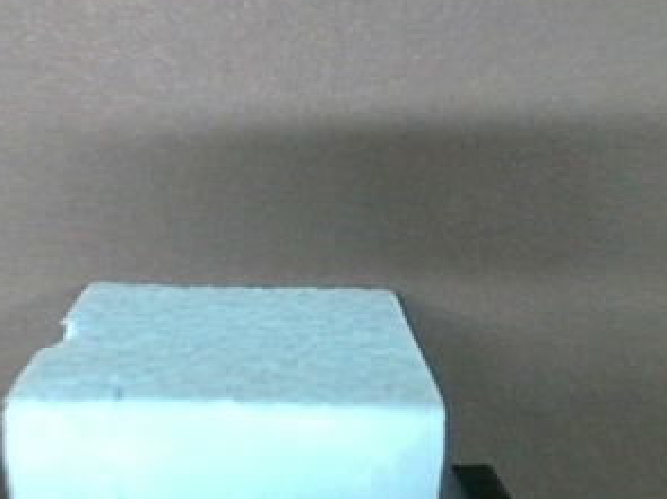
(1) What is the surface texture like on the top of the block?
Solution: Slightly rough and mottled
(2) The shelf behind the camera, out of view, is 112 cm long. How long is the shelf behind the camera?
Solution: 112 cm
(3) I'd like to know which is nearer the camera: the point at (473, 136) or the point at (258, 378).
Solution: The point at (258, 378)
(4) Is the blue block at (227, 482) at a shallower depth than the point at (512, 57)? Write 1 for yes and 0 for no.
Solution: 1
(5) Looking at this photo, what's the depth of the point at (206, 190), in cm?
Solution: 15.9 centimeters
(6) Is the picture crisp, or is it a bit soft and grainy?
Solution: A bit soft and grainy
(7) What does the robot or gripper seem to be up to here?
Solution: Possibly approaching or holding a block
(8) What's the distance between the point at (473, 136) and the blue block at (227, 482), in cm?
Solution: 7.9 centimeters
